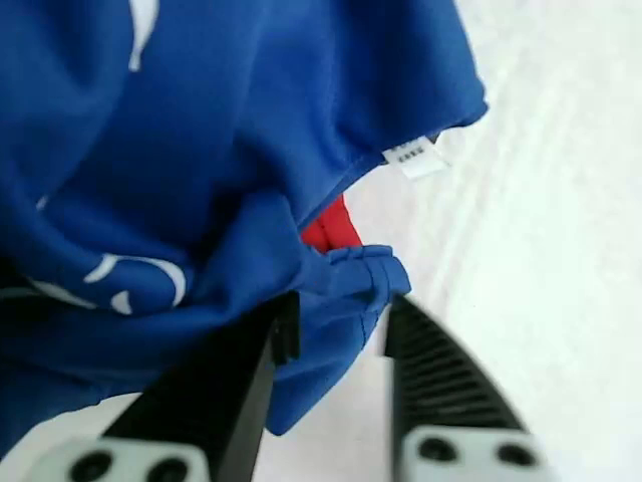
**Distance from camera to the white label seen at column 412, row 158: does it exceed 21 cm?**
nope

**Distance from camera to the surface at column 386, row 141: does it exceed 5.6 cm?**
yep

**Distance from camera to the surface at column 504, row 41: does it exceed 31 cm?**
nope

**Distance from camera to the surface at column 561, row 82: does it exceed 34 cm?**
nope

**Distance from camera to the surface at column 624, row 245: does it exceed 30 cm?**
nope

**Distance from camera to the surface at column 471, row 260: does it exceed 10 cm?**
yep

